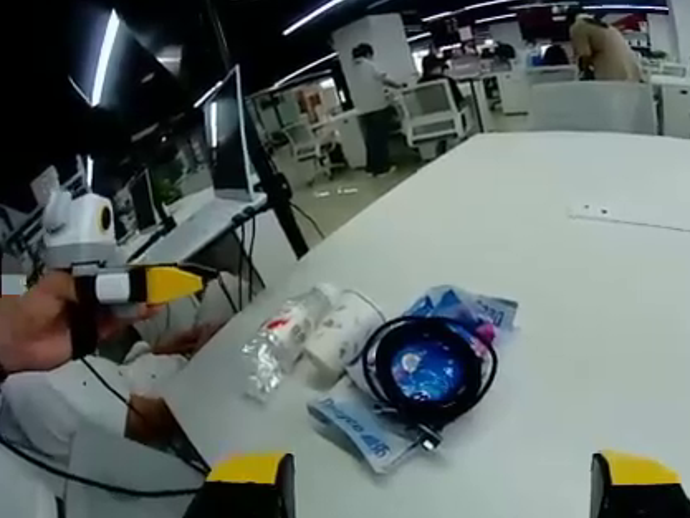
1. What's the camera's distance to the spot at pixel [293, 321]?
Somewhere near 413 mm.
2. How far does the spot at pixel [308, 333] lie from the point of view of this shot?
Close to 415 mm.
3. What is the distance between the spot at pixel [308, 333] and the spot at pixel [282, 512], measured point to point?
Roughly 340 mm.
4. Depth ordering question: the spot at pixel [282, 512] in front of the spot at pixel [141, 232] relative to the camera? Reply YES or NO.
YES
